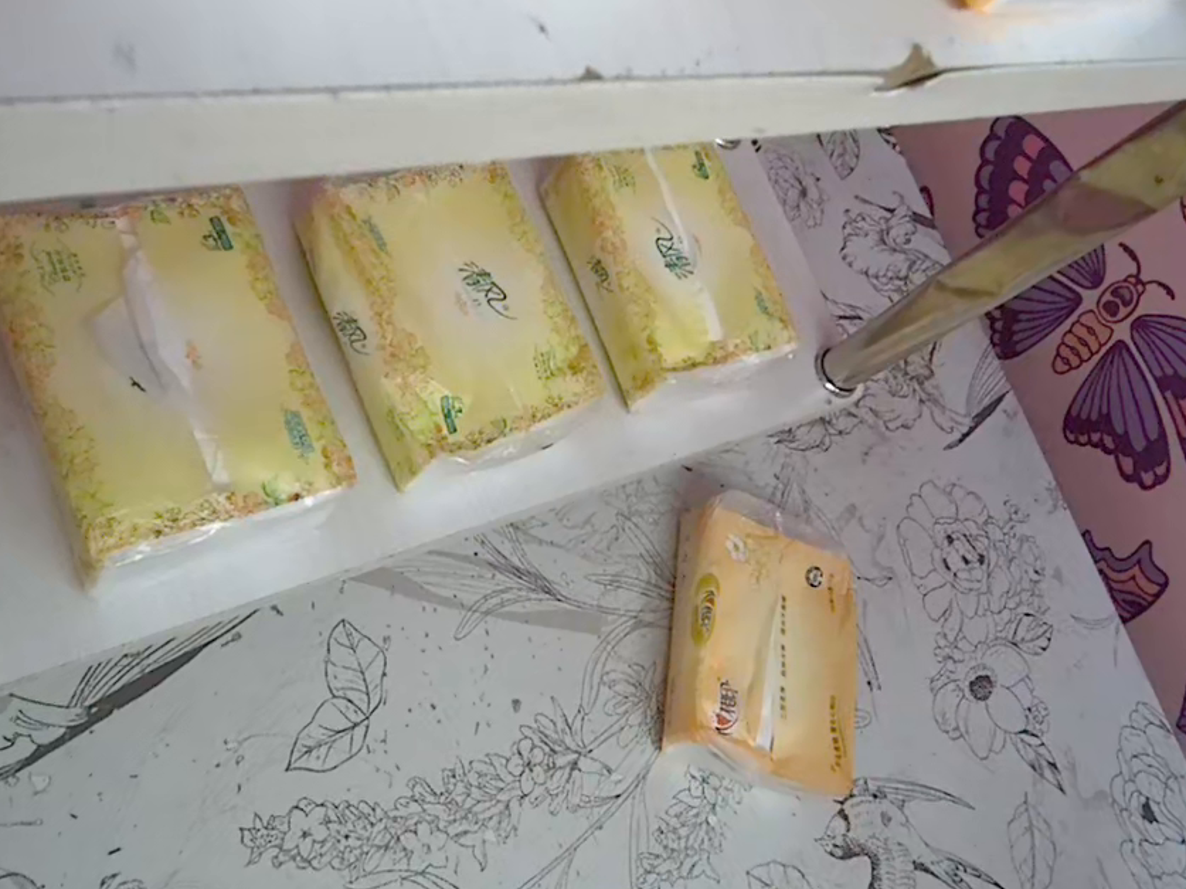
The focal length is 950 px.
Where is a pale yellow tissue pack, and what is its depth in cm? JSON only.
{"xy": [139, 314], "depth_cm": 33.1}
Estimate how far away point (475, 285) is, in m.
0.410
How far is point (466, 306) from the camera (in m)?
0.405
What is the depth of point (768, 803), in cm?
50.2
